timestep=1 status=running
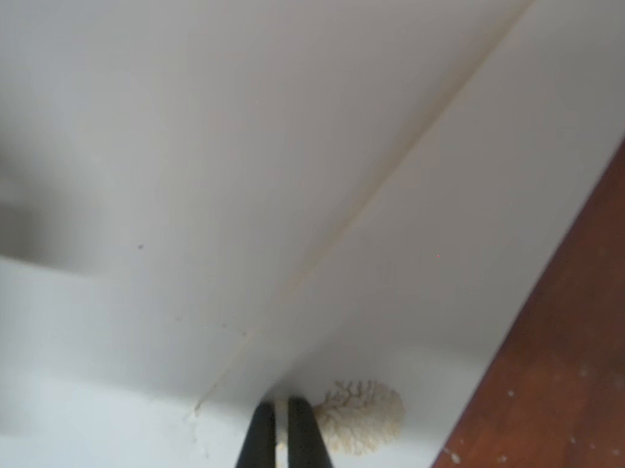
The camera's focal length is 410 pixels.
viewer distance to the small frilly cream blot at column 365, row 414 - 9.8 centimeters
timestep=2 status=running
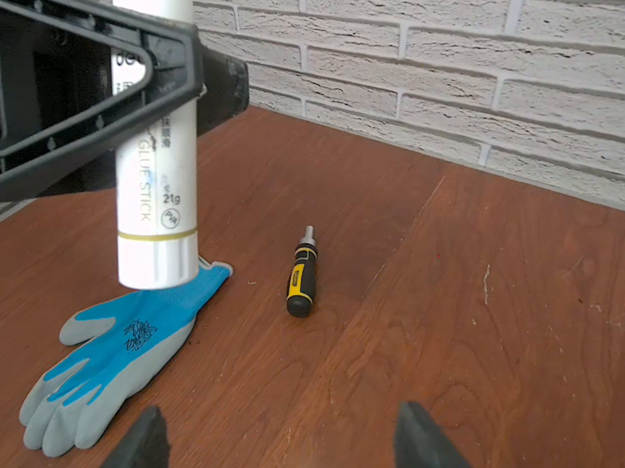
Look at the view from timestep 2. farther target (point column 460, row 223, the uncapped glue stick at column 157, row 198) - Point column 460, row 223
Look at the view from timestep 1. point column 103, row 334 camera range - 8.5 centimeters
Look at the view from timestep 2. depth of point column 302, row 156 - 63.6 centimeters
